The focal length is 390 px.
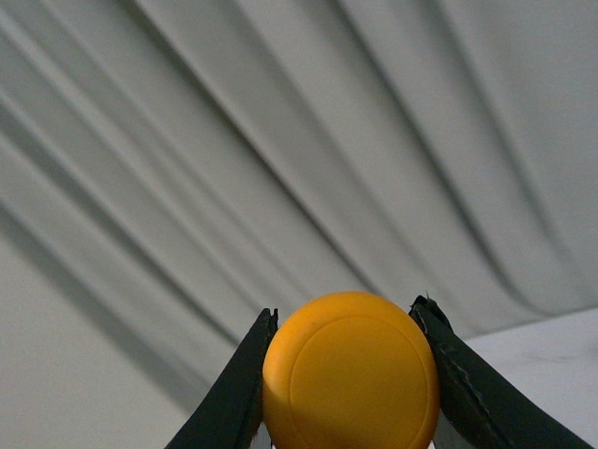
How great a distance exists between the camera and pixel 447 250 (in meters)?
0.479

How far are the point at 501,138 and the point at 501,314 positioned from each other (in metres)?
0.262

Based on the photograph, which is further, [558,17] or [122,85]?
[122,85]

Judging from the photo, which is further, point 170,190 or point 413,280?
point 170,190

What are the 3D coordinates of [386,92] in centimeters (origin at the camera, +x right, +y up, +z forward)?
(9.0, 13.6, 39.7)

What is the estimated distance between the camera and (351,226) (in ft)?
1.670

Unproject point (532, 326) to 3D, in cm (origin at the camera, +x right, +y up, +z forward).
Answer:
(31.6, -13.8, 51.5)

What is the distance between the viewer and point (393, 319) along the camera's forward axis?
7.9 centimetres

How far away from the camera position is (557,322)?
0.495 m

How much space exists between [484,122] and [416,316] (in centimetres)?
35.1

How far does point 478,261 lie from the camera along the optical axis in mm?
475

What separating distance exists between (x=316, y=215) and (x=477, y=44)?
263 millimetres

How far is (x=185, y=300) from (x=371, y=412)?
71.8 centimetres

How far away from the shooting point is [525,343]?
0.503m

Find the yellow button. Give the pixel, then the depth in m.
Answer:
(350, 377), 0.074 m

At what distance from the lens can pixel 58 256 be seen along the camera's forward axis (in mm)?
800

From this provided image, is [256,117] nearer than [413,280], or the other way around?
[256,117]

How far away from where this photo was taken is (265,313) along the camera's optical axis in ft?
0.310
